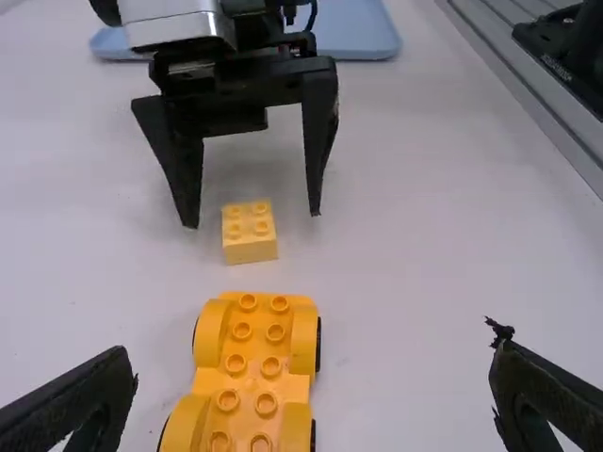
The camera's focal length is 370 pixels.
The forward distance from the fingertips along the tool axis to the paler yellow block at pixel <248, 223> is 13.7 cm.
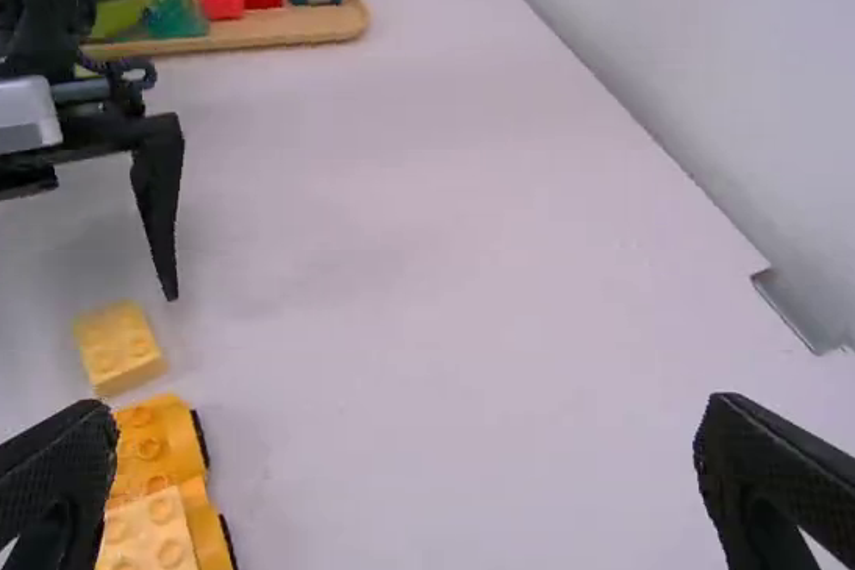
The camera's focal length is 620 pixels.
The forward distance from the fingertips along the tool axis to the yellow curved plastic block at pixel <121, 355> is 15.7 cm.
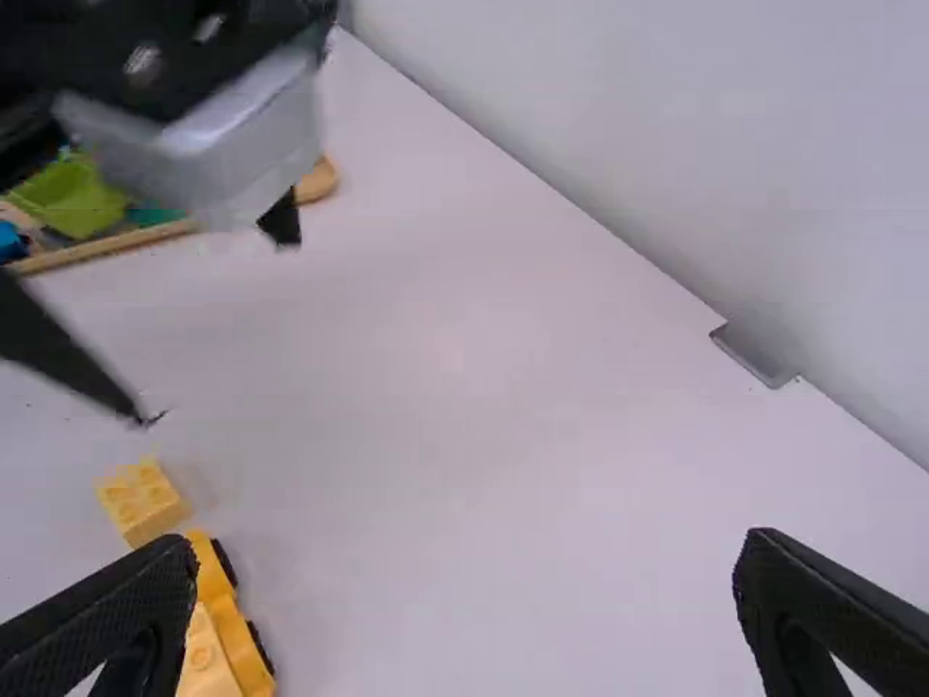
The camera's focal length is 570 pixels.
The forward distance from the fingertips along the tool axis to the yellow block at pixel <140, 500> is 16.6 cm.
